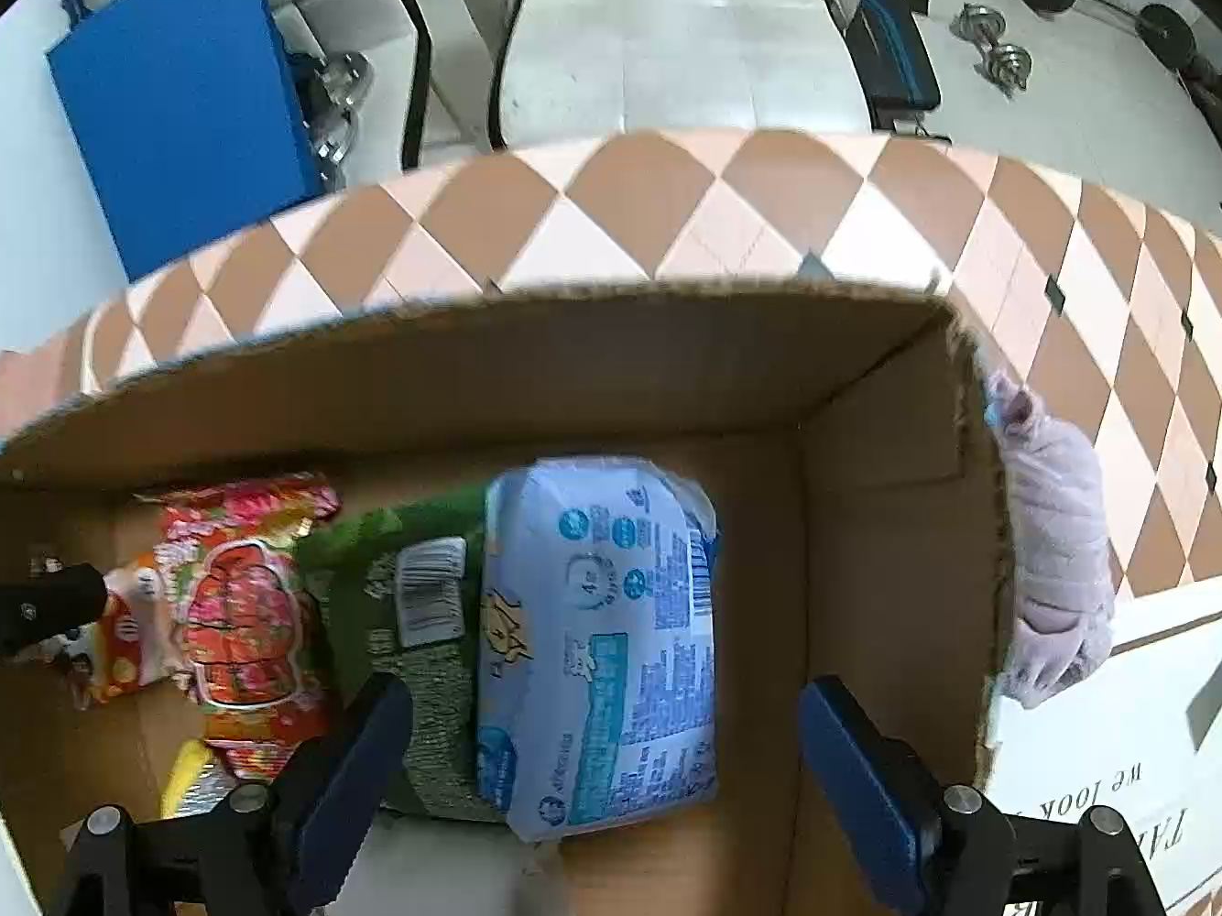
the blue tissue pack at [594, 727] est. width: 0.061 meters.
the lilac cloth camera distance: 0.140 meters.
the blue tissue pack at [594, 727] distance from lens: 0.127 meters.
